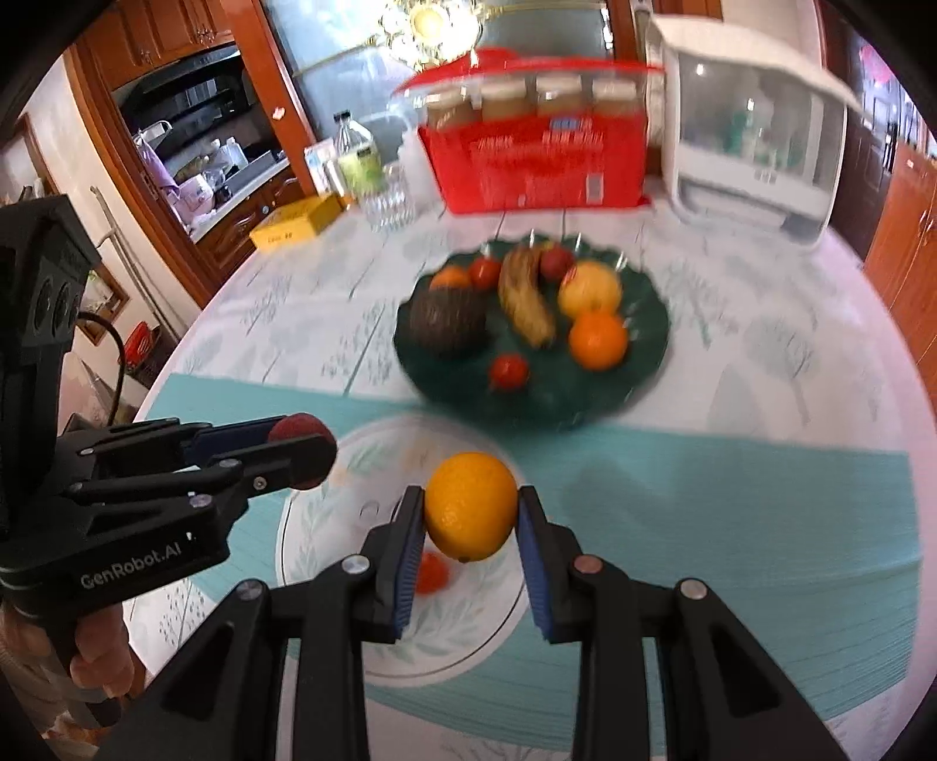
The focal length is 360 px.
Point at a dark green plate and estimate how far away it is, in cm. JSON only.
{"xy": [564, 394], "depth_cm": 26.2}
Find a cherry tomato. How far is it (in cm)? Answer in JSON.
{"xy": [509, 373], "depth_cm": 26.2}
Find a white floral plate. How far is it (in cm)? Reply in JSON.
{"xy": [460, 624], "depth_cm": 19.2}
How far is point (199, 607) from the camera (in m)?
0.218
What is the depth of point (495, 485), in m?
0.110
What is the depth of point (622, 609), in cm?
6.1
